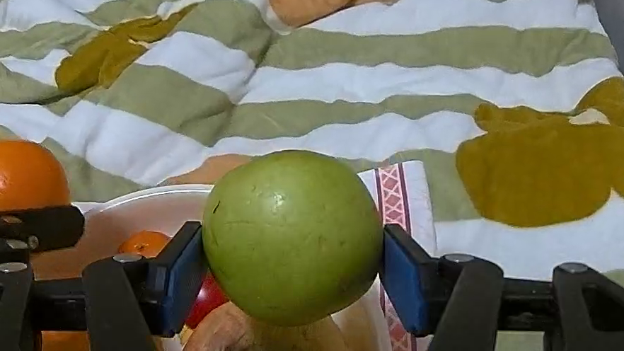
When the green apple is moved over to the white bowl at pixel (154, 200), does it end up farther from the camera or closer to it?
farther

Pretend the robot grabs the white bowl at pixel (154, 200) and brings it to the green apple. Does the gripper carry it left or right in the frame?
right

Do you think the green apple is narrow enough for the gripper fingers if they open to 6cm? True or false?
true

